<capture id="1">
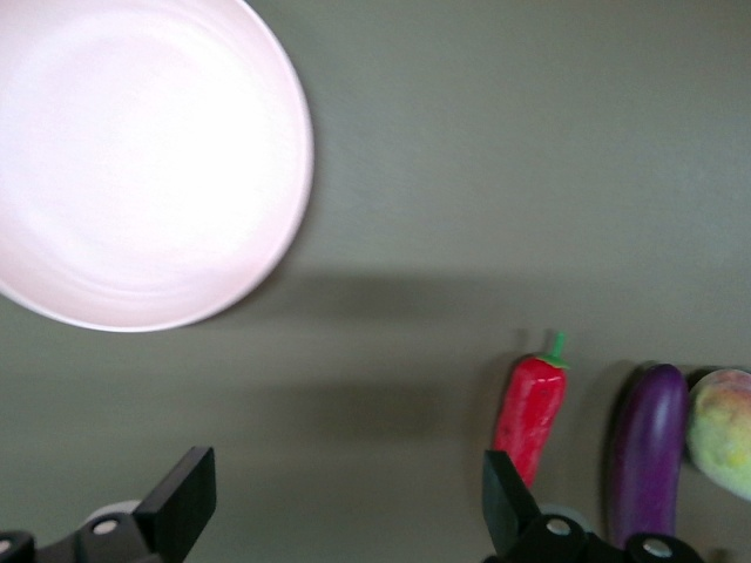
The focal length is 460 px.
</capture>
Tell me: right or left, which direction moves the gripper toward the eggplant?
right
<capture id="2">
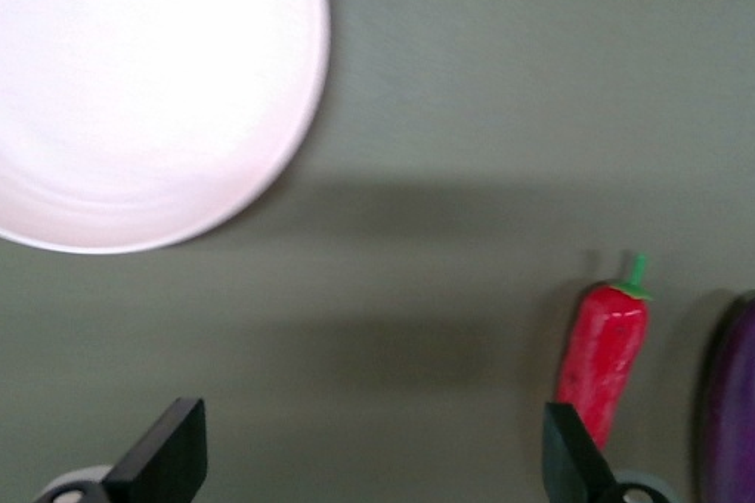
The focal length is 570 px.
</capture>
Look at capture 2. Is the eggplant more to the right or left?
right
